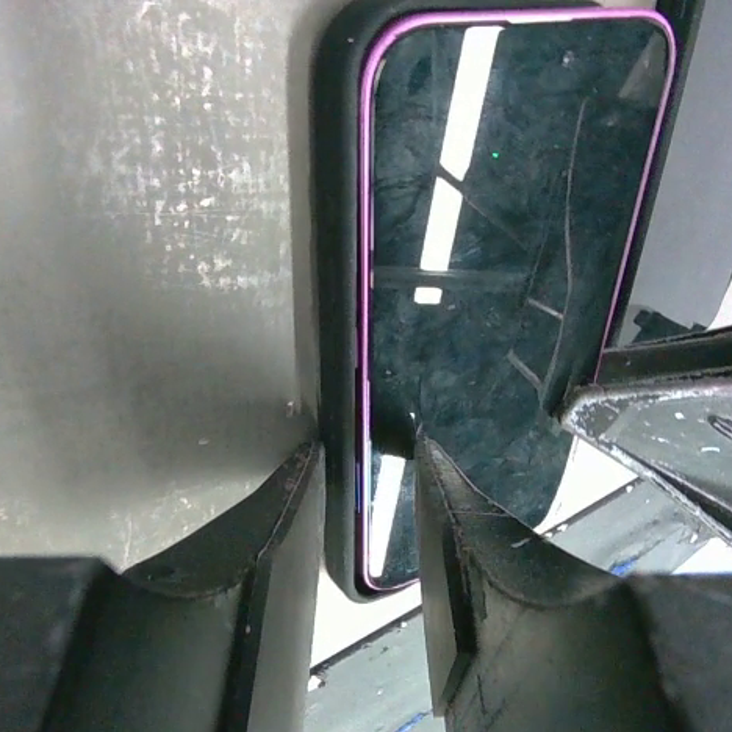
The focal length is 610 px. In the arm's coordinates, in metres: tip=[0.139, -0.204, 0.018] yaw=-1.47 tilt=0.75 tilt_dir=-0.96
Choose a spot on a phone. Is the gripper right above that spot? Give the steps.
Phone: pixel (485, 136)
Where the gripper would land: (366, 455)
Offset right in the picture: about 0.021 m
Offset up in the picture: about 0.072 m
Picture right, in the arm's axes = (cos(yaw), sin(yaw)) = (cos(-1.47), sin(-1.47)) = (0.101, -0.995)
Picture up, in the arm's axes = (-sin(yaw), cos(yaw)) = (0.995, 0.101)
Move = offset right * picture right + offset up * picture up = 0.021 * (0.101, -0.995) + 0.072 * (0.995, 0.101) = (0.074, -0.014) m
Goal = tip + move = (0.139, -0.204) + (0.074, -0.014) = (0.213, -0.218) m
Length of the move = sqrt(0.074^2 + (-0.014)^2) = 0.075 m
Lined up (within 0.02 m)? 0.075 >= 0.02, so no
